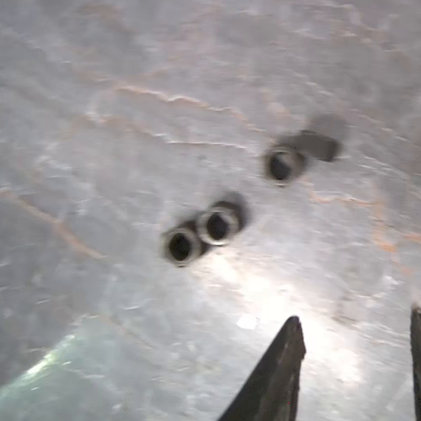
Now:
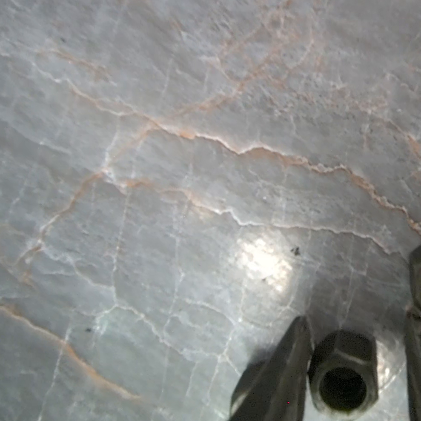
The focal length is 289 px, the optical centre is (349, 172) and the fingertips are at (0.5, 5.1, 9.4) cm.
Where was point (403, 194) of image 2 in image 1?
[262, 122]
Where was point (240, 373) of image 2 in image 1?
[168, 236]
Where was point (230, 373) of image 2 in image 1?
[162, 236]
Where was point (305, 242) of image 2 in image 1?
[207, 151]
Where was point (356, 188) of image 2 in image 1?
[236, 119]
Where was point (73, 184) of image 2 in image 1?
[70, 121]
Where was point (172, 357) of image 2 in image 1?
[126, 228]
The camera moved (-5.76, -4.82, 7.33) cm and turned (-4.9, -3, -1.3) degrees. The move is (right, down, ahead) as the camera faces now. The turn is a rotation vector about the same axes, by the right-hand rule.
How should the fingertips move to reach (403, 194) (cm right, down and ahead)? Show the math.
Match in image 1: (262, 122)
Lens distortion: small
With the camera's turn undone = (262, 122) rotated by (4.9, 3, 1.3) degrees = (278, 95)
Parallax in x = 278 − 403 = -125 px
Pixels from centre = 278 − 349 = -71 px
Depth = (focal length × move right − pixels from centre × move ahead) ÷ parallax = (289 × (-5.76) − (-71) × 7.33) ÷ (-125) = (-1664.64 − (-520.43)) ÷ (-125) = -1144.21 ÷ (-125) = 9.2 cm
Right of the camera = (x − centre x) × depth ÷ focal length = (403 − 349) × 9.2 ÷ 289 = 1.7 cm
Down from the camera = (y − centre y) × depth ÷ focal length = (194 − 172) × 9.2 ÷ 289 = 0.7 cm
From the fingertips = (right, down, depth) − fingertips = (1.7, 0.7, 9.2) − (0.5, 5.1, 9.4) = (1.2, -4.4, -0.2) cm
Would closing now pinch that exact spot? no
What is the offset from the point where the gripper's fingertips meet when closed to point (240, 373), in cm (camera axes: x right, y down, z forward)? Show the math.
Match in image 1: (168, 236)
Lens distortion: small
With the camera's turn undone = (168, 236) rotated by (4.9, 3, 1.3) degrees = (190, 205)
Parallax in y = 205 − 373 = -168 px
Pixels from centre = 205 − 172 = 33 px
Depth = (focal length × move down − pixels from centre × move ahead) ÷ parallax = (289 × (-4.82) − 33 × 7.33) ÷ (-168) = (-1392.98 − 241.89) ÷ (-168) = -1634.87 ÷ (-168) = 9.7 cm
Right of the camera ≈ -3.7 cm
Down from the camera ≈ 6.3 cm
From the fingertips = (right, down, depth) − fingertips = (-3.7, 6.3, 9.7) − (0.5, 5.1, 9.4) = (-4.2, 1.2, 0.3) cm
Would closing now pinch that exact spot? maybe
